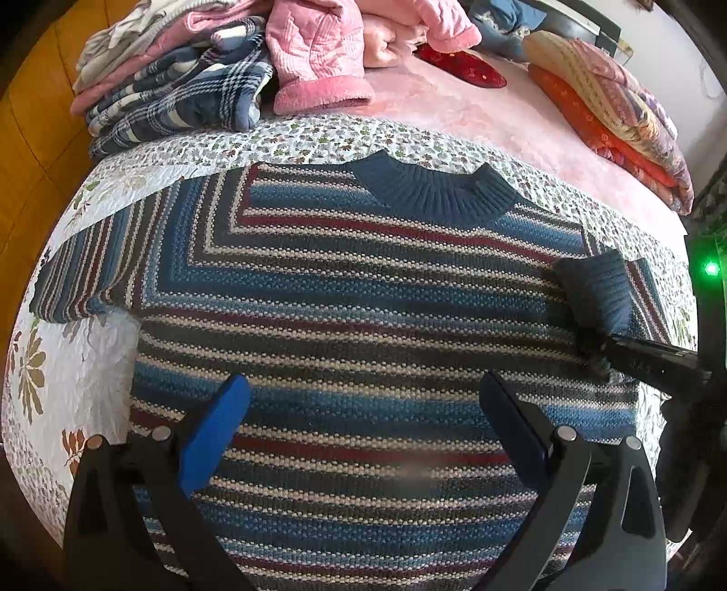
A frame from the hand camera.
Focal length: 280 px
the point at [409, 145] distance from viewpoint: 0.328 metres.
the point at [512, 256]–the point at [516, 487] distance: 0.217 metres.
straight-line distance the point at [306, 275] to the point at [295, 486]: 0.169 metres.
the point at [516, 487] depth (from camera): 0.164 metres.
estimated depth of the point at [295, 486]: 0.159 metres.
